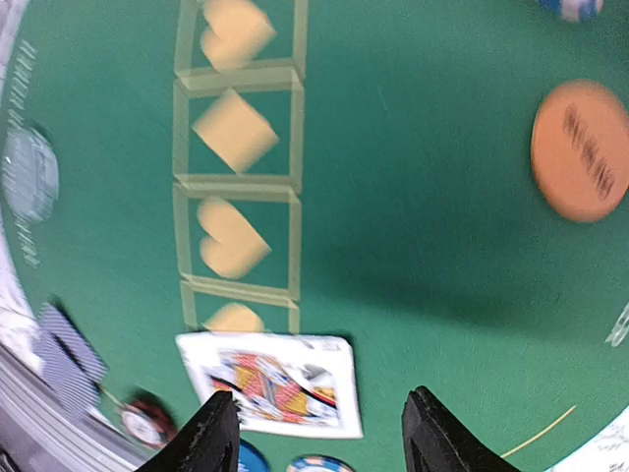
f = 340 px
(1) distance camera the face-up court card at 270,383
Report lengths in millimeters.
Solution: 149
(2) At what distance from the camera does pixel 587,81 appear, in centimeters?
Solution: 8.9
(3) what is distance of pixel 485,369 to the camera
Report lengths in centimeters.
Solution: 12.3
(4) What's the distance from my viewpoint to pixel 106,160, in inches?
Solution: 5.8
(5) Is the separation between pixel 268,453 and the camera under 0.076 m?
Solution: No.
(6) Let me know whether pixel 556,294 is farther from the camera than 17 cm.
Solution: No.
